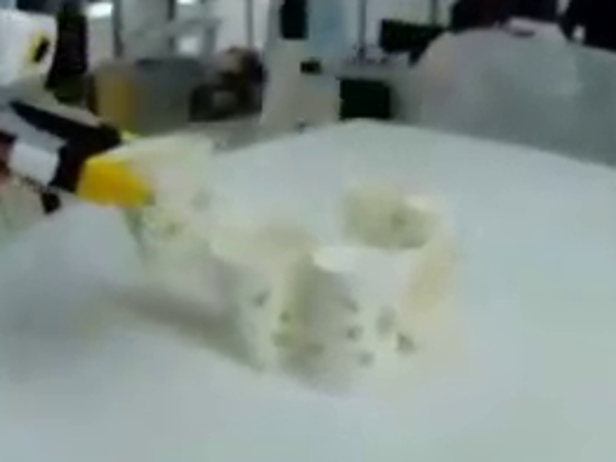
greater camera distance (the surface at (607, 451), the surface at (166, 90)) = surface at (166, 90)
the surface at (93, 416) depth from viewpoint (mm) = 290
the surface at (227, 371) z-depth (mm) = 338
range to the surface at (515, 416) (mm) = 287
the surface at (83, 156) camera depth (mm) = 301
